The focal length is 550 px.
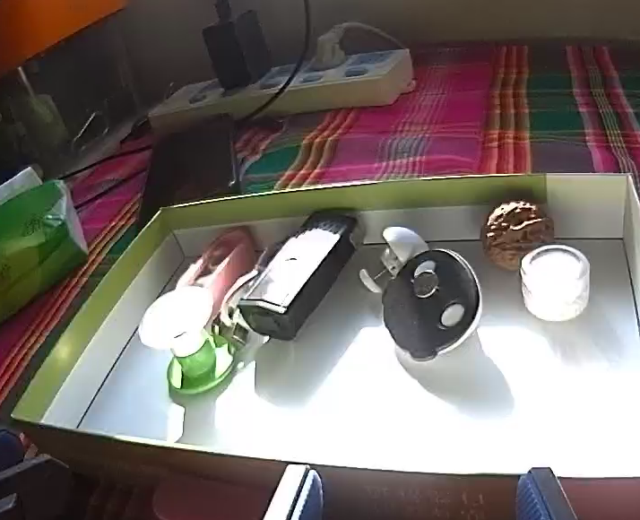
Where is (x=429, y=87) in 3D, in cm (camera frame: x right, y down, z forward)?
(8.7, -14.7, 44.3)

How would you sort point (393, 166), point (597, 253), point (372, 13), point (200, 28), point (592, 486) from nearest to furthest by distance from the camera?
point (592, 486)
point (597, 253)
point (393, 166)
point (372, 13)
point (200, 28)

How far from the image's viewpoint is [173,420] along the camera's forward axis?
0.716 feet

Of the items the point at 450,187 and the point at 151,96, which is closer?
the point at 450,187

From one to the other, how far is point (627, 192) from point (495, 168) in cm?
10.7

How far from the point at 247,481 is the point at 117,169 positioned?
0.418 metres

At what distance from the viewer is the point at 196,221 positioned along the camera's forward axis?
0.299 m

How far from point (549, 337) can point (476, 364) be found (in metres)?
0.031

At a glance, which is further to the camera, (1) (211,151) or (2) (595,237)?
(1) (211,151)

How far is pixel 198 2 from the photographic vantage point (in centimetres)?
59.3

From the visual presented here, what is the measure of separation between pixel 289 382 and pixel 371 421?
42mm

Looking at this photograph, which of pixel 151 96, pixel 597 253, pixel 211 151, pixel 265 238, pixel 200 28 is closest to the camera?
pixel 597 253

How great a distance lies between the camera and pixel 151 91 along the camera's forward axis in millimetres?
687

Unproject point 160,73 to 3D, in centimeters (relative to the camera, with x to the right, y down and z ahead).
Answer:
(-21.0, -24.3, 66.7)

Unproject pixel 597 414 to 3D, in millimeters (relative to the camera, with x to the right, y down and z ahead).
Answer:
(92, 50, 162)

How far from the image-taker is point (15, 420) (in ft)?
0.637

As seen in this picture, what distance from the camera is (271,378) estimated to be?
0.221 m

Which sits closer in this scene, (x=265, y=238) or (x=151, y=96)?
(x=265, y=238)

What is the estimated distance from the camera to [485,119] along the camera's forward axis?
36.7 cm

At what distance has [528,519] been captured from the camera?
95 millimetres

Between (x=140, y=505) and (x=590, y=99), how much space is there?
0.383 metres

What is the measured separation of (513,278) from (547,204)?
0.038 m

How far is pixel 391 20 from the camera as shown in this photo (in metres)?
0.541
